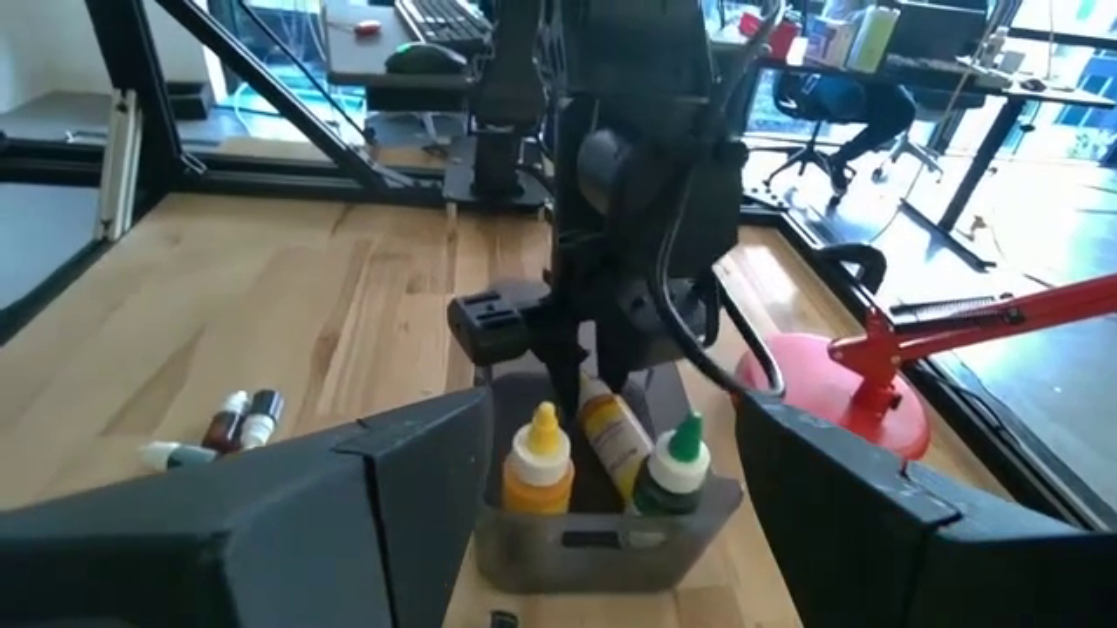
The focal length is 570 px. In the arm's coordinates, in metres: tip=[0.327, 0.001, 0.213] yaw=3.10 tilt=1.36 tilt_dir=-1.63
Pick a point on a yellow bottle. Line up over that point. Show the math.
Yellow bottle: at (536, 463)
Spot straight below the gripper: below the image
Error right in the image ~ -0.014 m
Error up in the image ~ 0.102 m
Image right, in the arm's axes = (cos(yaw), sin(yaw)) = (cos(3.10), sin(3.10)) = (-0.999, 0.042)
Image up, in the arm's axes = (-sin(yaw), cos(yaw)) = (-0.042, -0.999)
Move = error right * image right + error up * image up = -0.014 * (-0.999, 0.042) + 0.102 * (-0.042, -0.999) = (0.010, -0.102) m
New position = tip + move = (0.327, 0.001) + (0.010, -0.102) = (0.337, -0.101) m
Length of the move = sqrt(0.010**2 + (-0.102)**2) = 0.102 m
Lined up to begin with (within 0.02 m)? 0.102 >= 0.02, so no
